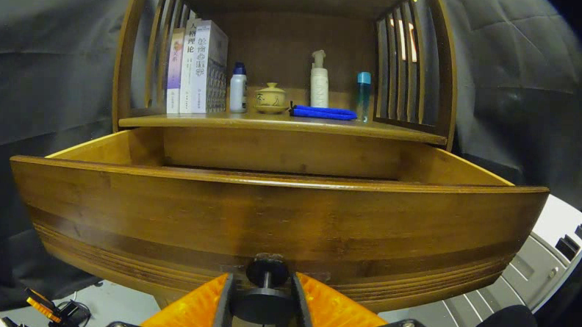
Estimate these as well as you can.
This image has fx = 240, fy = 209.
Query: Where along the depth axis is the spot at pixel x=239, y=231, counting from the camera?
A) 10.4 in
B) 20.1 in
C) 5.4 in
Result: C
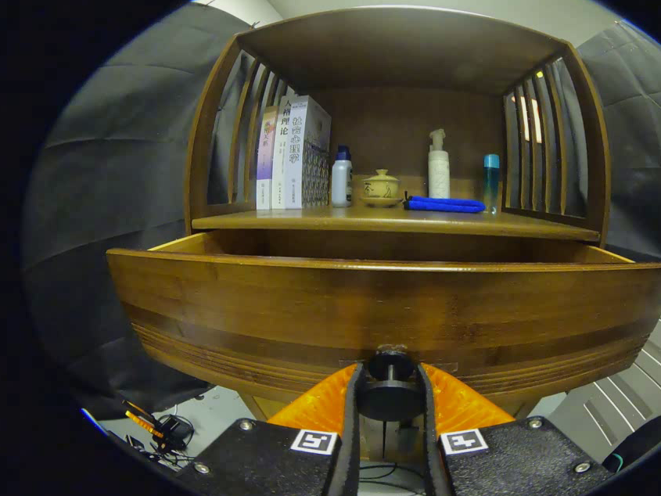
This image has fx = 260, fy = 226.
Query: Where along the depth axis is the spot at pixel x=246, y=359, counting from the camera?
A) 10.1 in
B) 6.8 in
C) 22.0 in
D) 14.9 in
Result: B
